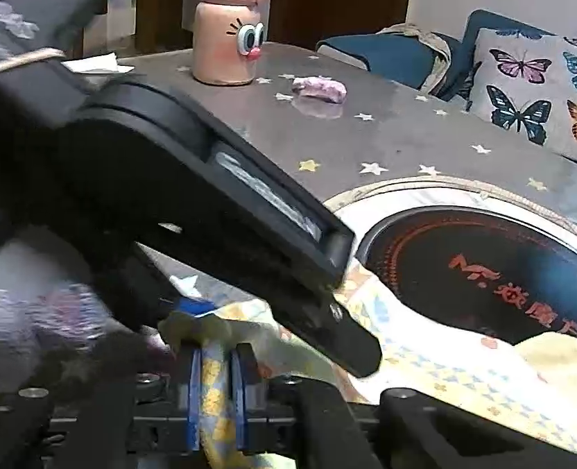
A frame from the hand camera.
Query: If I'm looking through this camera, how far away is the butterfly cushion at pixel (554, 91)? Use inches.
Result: approx. 58 in
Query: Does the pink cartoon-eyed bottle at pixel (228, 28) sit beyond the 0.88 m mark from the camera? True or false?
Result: false
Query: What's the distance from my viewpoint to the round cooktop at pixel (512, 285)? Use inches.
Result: approx. 14 in
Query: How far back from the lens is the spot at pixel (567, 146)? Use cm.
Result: approx. 141 cm
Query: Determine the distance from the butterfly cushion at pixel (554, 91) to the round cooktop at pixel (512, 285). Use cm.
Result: approx. 141 cm
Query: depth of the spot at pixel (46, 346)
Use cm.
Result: approx. 13 cm
